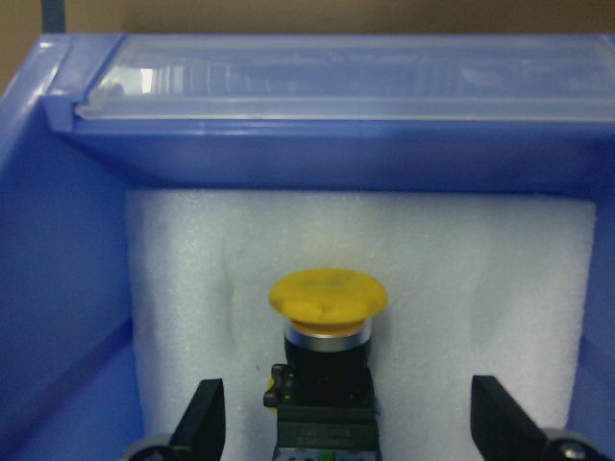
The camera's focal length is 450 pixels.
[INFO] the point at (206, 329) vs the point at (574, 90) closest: The point at (574, 90)
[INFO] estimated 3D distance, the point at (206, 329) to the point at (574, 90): 146 millimeters
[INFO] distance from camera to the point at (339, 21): 179 millimeters
